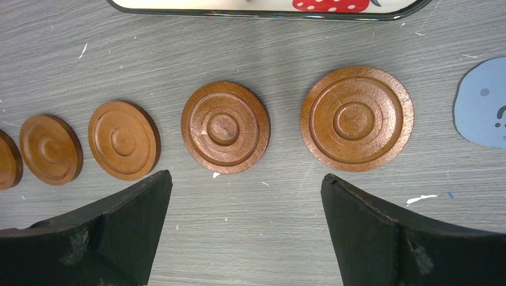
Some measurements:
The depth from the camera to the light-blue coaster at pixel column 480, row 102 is 0.238 metres.
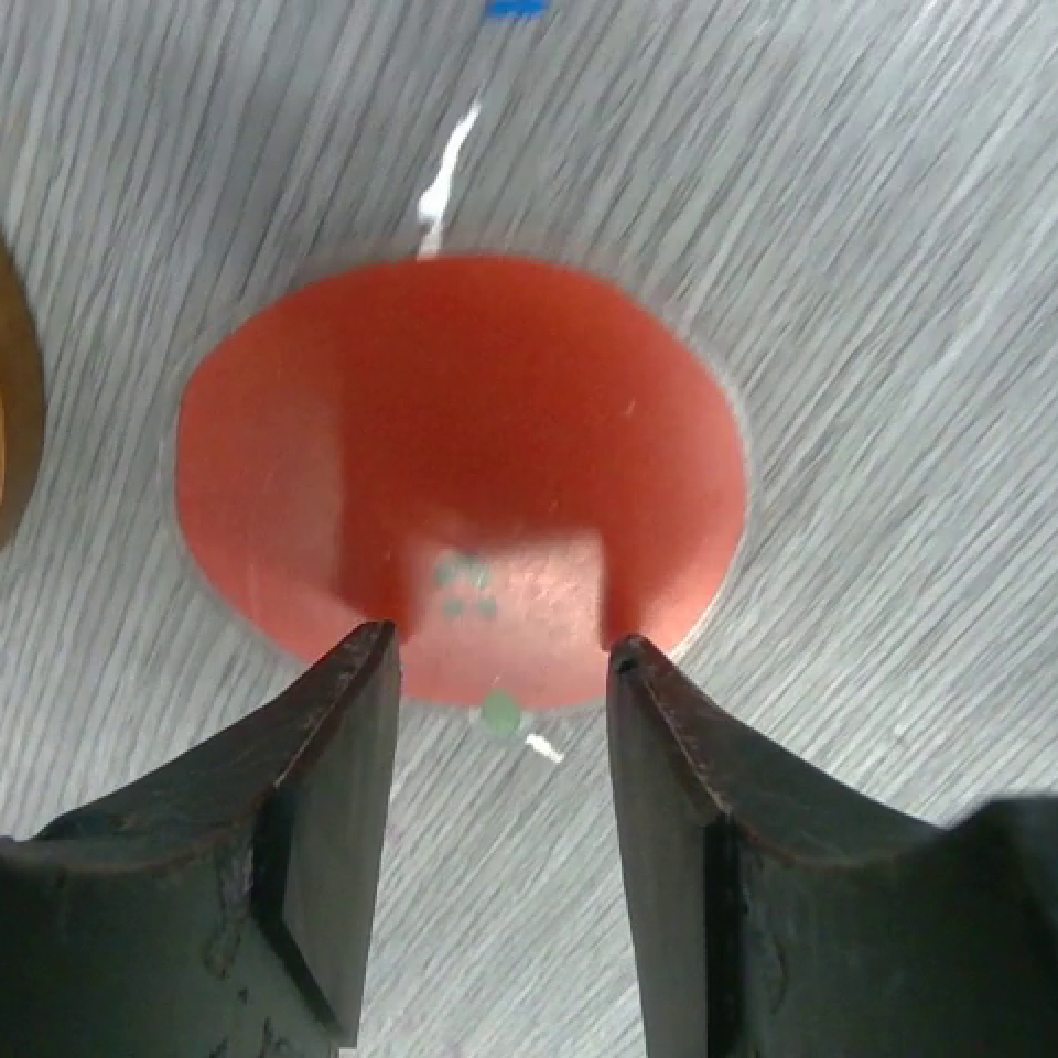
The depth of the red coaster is 0.138 metres.
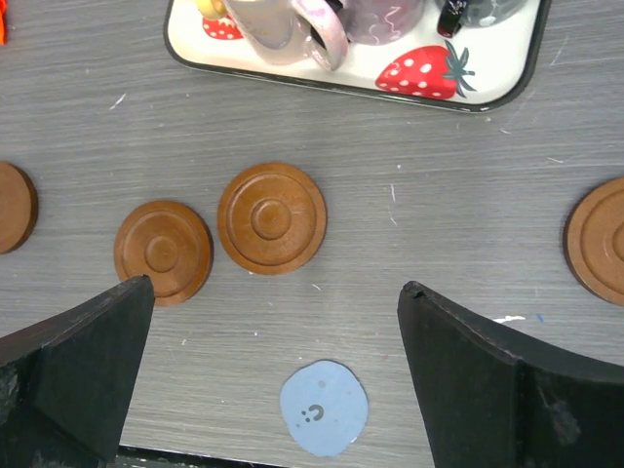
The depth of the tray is 0.371 metres.
